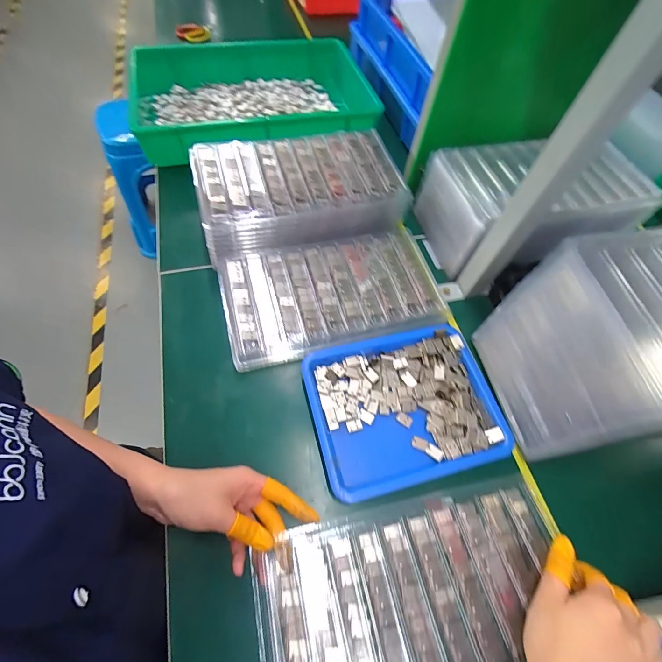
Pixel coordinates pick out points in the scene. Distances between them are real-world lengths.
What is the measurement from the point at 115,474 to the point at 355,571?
24.1 cm

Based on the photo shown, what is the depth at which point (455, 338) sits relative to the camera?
0.44m

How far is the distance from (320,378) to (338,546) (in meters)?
0.18

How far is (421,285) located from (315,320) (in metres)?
0.17

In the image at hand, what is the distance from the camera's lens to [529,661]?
25.5 cm

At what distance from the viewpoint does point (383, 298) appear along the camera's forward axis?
0.47 m

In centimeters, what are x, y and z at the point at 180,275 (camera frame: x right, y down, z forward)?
(-22.1, -8.2, 49.4)

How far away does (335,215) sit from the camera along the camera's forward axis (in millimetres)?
486

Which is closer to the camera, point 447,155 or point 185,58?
point 447,155

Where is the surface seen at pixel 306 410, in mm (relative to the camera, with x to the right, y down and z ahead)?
(-31, 98, 414)

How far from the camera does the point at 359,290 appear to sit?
469mm

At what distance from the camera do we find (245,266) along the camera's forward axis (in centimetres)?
47.9

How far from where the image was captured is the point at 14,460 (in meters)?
0.21

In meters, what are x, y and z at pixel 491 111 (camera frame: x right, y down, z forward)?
(0.343, -0.467, 0.728)

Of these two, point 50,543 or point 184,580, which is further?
point 184,580

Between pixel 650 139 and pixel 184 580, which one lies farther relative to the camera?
pixel 650 139

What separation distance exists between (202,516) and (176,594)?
0.280 feet

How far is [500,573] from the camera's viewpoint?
1.093 ft

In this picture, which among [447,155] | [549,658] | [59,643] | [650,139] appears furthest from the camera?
[650,139]

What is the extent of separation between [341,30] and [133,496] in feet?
3.68

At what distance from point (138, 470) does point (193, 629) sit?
0.478 ft

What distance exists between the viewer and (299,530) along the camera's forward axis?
324 mm

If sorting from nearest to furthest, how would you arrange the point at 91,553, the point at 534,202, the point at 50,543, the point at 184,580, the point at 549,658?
the point at 50,543 → the point at 91,553 → the point at 549,658 → the point at 184,580 → the point at 534,202
